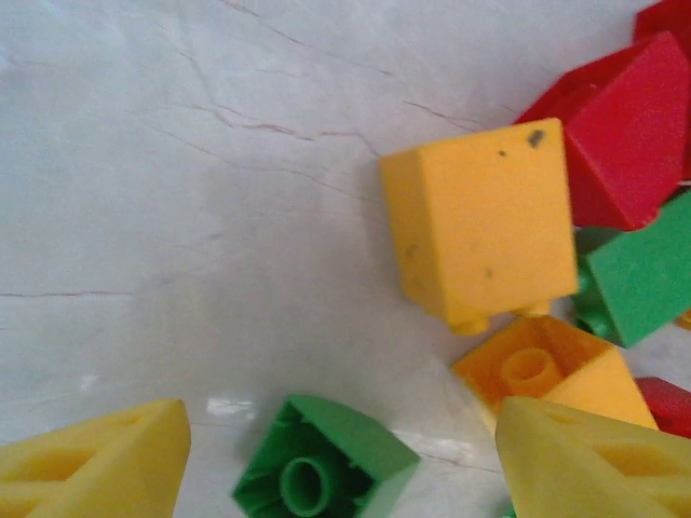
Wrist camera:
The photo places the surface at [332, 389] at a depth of 120 mm.
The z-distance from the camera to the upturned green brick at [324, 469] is 100 mm.
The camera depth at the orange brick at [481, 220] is 87 mm.
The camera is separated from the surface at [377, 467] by 95 mm.
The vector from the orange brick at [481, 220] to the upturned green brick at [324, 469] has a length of 68 mm.
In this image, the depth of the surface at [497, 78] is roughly 115 mm.
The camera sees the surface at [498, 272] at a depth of 89 mm.
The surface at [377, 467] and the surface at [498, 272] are 51 mm apart.
